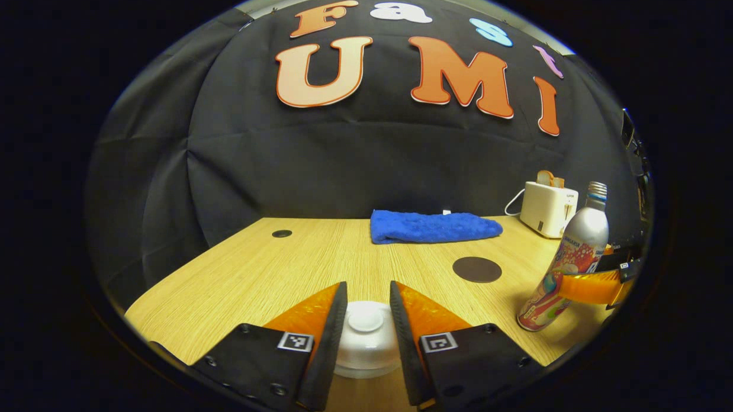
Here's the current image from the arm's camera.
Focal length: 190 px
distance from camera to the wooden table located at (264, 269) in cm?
29.1

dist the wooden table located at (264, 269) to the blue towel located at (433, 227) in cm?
38.1

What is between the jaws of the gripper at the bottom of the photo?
A white, round object with a knob on top

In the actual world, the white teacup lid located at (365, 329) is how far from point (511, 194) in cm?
67.5

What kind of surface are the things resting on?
A light wooden table

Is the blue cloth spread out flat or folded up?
The blue cloth is folded up.

